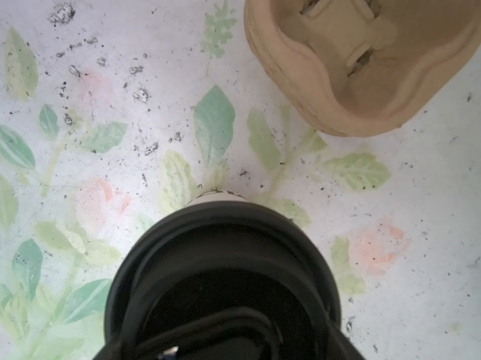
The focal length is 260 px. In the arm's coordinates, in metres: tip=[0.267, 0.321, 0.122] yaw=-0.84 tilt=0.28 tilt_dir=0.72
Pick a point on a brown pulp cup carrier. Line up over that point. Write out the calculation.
Brown pulp cup carrier: pixel (367, 21)
Where the gripper would land: (225, 333)
Offset right in the image: about 0.089 m
Offset up in the image: about 0.132 m
Image right, in the arm's axes = (cos(yaw), sin(yaw)) = (cos(-0.84), sin(-0.84)) = (0.667, -0.745)
Image up, in the arm's axes = (-sin(yaw), cos(yaw)) = (0.745, 0.667)
Move = offset right * image right + offset up * image up = 0.089 * (0.667, -0.745) + 0.132 * (0.745, 0.667) = (0.158, 0.022) m
New position = tip + move = (0.267, 0.321) + (0.158, 0.022) = (0.425, 0.343) m
Length of the move = sqrt(0.158^2 + 0.022^2) = 0.160 m
Lined up to begin with (within 0.02 m)? 0.160 >= 0.02, so no
